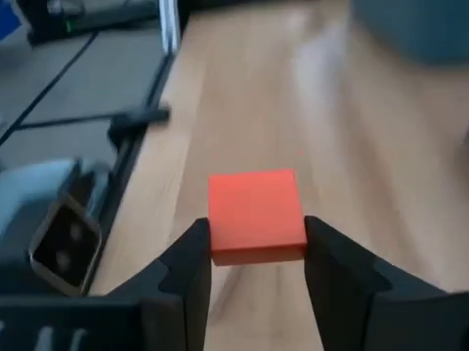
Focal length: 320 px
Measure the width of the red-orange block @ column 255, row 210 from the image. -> 2.9 centimetres
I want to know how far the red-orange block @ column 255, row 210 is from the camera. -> 10.0 centimetres
